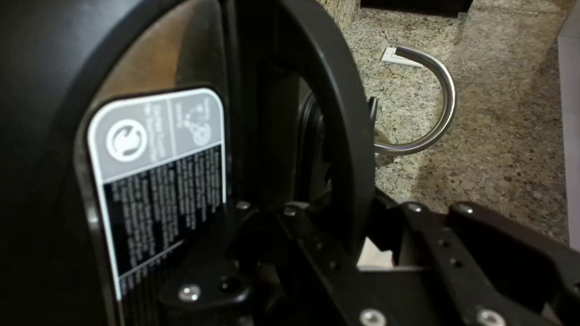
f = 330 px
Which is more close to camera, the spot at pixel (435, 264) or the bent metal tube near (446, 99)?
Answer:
the spot at pixel (435, 264)
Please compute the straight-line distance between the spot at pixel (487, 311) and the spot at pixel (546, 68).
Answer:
39.6 inches
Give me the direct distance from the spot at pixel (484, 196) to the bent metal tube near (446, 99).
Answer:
7.7 inches
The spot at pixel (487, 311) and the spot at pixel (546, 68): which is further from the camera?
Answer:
the spot at pixel (546, 68)
